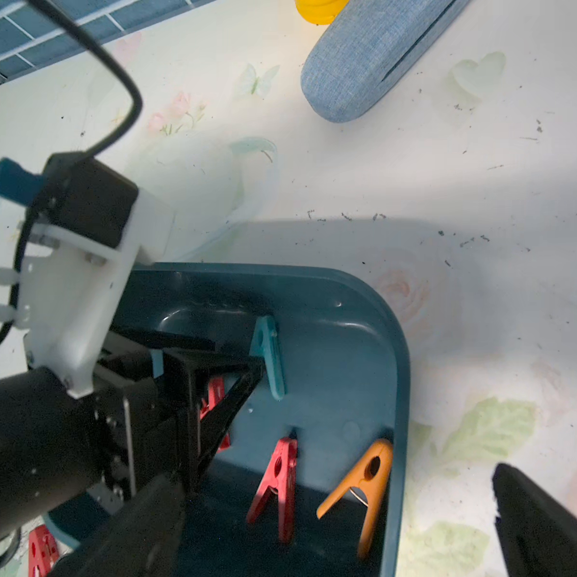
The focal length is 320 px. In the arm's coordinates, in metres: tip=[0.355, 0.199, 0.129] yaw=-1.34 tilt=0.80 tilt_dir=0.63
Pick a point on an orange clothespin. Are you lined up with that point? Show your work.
Orange clothespin: pixel (367, 475)
Where the gripper would land if lowered straight down: (401, 436)
Gap right in the picture ≈ -0.018 m
Gap up in the picture ≈ -0.019 m
Picture right, in the arm's axes = (cos(yaw), sin(yaw)) = (cos(-1.34), sin(-1.34)) = (0.229, -0.973)
Picture up, in the arm's axes = (-sin(yaw), cos(yaw)) = (0.973, 0.229)
Move = gap right * picture right + gap up * picture up = -0.018 * (0.229, -0.973) + (-0.019) * (0.973, 0.229) = (-0.023, 0.013) m
Goal = tip + move = (0.355, 0.199) + (-0.023, 0.013) = (0.332, 0.212) m
Length of the move = sqrt((-0.023)^2 + 0.013^2) = 0.026 m
Lined up (within 0.02 m)? 0.026 >= 0.02, so no
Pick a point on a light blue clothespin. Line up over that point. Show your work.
Light blue clothespin: pixel (264, 343)
Where the gripper would land if lowered straight down: (401, 436)
Gap right in the picture ≈ -0.091 m
Gap up in the picture ≈ 0.056 m
Picture right, in the arm's axes = (cos(yaw), sin(yaw)) = (cos(-1.34), sin(-1.34)) = (0.229, -0.973)
Picture up, in the arm's axes = (-sin(yaw), cos(yaw)) = (0.973, 0.229)
Move = gap right * picture right + gap up * picture up = -0.091 * (0.229, -0.973) + 0.056 * (0.973, 0.229) = (0.034, 0.101) m
Goal = tip + move = (0.355, 0.199) + (0.034, 0.101) = (0.389, 0.300) m
Length of the move = sqrt(0.034^2 + 0.101^2) = 0.107 m
Lined up before moving (within 0.02 m)? 0.107 >= 0.02, so no
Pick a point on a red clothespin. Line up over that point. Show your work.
Red clothespin: pixel (277, 482)
Where the gripper would land if lowered straight down: (401, 436)
Gap right in the picture ≈ -0.077 m
Gap up in the picture ≈ -0.027 m
Picture right, in the arm's axes = (cos(yaw), sin(yaw)) = (cos(-1.34), sin(-1.34)) = (0.229, -0.973)
Picture up, in the arm's axes = (-sin(yaw), cos(yaw)) = (0.973, 0.229)
Move = gap right * picture right + gap up * picture up = -0.077 * (0.229, -0.973) + (-0.027) * (0.973, 0.229) = (-0.044, 0.069) m
Goal = tip + move = (0.355, 0.199) + (-0.044, 0.069) = (0.311, 0.268) m
Length of the move = sqrt((-0.044)^2 + 0.069^2) = 0.082 m
Lined up before moving (within 0.02 m)? 0.082 >= 0.02, so no
